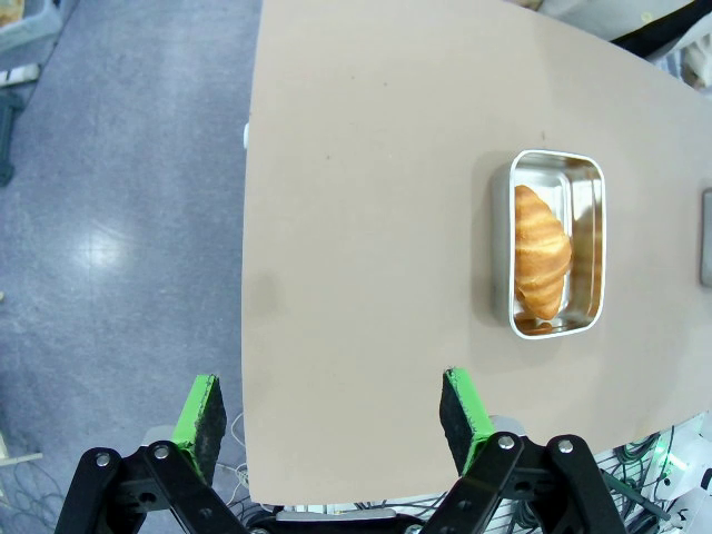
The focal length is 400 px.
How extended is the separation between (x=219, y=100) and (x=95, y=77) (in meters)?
0.496

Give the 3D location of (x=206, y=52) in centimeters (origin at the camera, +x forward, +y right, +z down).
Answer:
(115.9, -47.5, -74.8)

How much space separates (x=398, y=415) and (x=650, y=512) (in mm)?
936

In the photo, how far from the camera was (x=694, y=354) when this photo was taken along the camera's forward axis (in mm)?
507

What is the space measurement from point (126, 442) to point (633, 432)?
1.553 metres

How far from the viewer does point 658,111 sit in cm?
43.3

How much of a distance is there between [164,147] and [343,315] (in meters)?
1.086

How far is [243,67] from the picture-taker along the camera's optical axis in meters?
1.185

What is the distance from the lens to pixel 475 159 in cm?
39.7

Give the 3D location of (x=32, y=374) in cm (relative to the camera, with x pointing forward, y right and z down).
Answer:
(119.3, -121.8, 38.2)

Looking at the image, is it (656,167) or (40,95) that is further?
(40,95)

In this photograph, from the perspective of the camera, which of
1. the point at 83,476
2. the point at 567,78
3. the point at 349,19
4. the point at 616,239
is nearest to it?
the point at 83,476

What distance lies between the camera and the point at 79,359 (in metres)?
1.215

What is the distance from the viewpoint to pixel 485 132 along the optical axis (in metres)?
0.395

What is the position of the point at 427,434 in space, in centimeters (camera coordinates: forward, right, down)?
(42.8, 9.1, 18.0)

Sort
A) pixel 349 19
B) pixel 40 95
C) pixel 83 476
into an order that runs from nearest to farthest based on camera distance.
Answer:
1. pixel 83 476
2. pixel 349 19
3. pixel 40 95

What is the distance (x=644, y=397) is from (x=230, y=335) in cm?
116.3

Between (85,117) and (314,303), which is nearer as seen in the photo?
(314,303)

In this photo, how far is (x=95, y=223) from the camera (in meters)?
1.173

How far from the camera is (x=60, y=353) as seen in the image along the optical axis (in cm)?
120.2

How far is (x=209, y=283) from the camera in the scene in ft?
4.120

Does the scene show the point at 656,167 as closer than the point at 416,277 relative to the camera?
No

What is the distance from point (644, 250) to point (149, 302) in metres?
1.328
